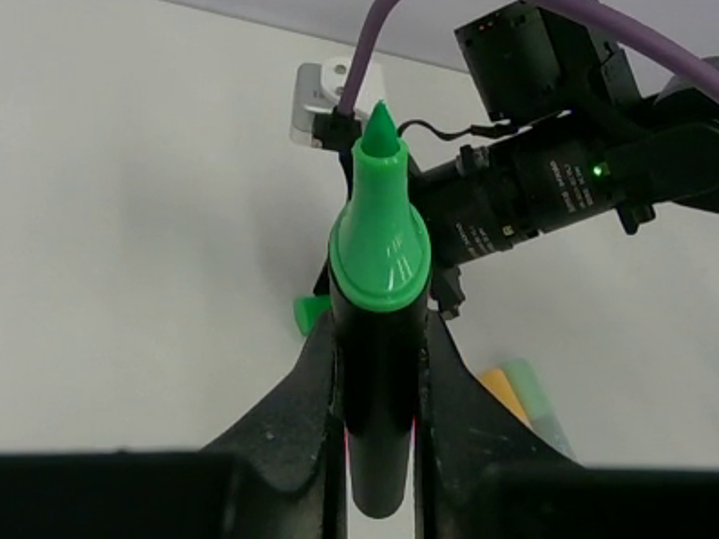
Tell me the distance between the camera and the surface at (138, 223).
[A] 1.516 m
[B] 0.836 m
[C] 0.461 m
[C] 0.461 m
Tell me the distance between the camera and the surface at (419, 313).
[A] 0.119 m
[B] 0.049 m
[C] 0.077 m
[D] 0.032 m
[A] 0.119 m
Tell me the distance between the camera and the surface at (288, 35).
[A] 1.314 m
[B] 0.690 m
[B] 0.690 m
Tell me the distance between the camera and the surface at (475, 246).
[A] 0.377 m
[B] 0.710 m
[A] 0.377 m
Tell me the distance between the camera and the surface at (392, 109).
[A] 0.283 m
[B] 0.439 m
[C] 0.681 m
[C] 0.681 m
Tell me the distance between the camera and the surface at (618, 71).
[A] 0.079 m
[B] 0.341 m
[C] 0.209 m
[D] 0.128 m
[B] 0.341 m
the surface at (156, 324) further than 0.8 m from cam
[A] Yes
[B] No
[B] No
